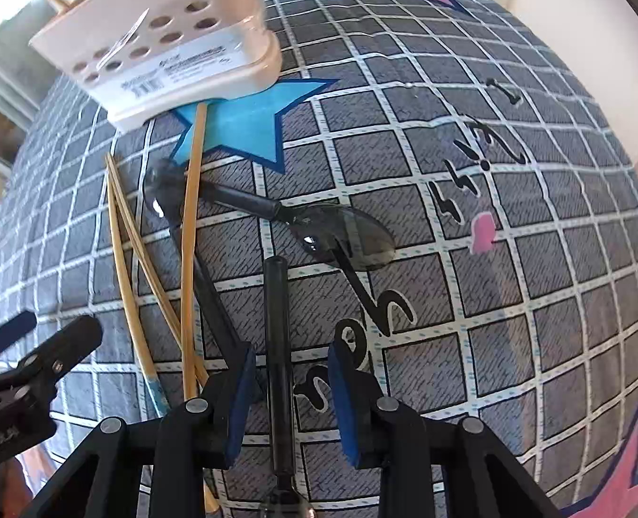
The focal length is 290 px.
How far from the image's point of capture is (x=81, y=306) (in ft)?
0.482

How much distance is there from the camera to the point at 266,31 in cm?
16.0

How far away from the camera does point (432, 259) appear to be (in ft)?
0.434

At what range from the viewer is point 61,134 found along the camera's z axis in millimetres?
224

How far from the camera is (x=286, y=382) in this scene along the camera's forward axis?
0.118 meters

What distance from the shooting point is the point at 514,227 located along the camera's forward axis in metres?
0.131

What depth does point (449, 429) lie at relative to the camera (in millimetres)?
67

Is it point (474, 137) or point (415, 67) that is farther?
point (415, 67)

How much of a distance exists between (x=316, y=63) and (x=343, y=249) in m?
0.152

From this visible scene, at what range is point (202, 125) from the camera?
17.3cm

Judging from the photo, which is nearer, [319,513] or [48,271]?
[319,513]

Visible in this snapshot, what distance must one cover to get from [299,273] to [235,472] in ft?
0.347

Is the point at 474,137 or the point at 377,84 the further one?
the point at 377,84

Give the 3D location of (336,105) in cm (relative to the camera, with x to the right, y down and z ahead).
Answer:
(1.3, -9.8, 16.7)

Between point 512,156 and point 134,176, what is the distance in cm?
25.3

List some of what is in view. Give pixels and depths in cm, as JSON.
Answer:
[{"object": "long dark spoon", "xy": [278, 360], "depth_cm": 12.1}, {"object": "holder", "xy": [164, 56], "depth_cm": 13.5}]

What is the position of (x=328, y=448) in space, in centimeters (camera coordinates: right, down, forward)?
(0.6, 8.5, 11.1)

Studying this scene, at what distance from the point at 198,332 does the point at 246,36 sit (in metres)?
0.180
